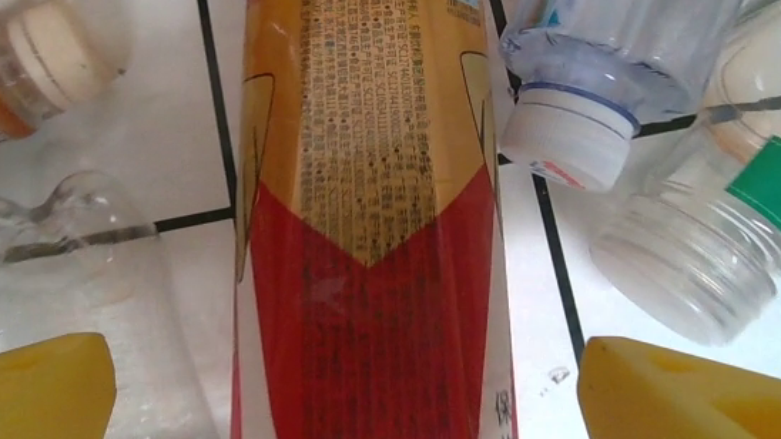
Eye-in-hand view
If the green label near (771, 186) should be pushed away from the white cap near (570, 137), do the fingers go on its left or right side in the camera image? Left
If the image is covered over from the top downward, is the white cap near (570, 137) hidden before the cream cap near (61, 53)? No
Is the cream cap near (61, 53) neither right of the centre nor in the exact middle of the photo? Yes
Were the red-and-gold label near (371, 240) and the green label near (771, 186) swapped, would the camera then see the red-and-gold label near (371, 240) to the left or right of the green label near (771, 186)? Right
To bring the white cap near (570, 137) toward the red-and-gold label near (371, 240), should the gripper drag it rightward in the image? No
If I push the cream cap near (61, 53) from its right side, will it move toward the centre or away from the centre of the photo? Away from the centre
